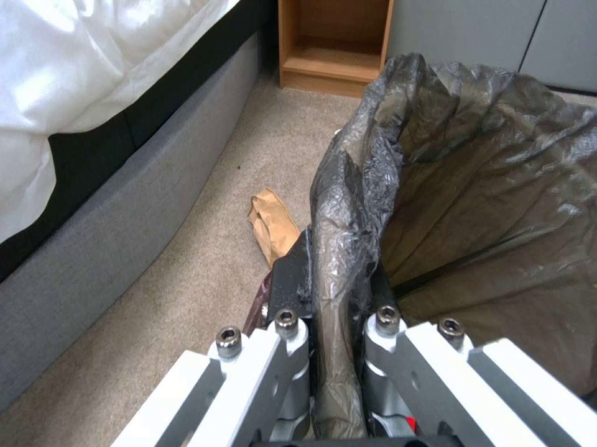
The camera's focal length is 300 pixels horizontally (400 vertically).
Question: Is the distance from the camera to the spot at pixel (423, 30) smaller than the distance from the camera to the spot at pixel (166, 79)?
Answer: nope

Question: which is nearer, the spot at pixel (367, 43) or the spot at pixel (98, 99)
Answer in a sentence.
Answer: That would be the spot at pixel (98, 99).

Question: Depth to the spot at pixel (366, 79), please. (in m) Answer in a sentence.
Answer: The spot at pixel (366, 79) sits about 1.162 m away.

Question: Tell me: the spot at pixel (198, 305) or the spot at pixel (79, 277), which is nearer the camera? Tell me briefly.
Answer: the spot at pixel (79, 277)

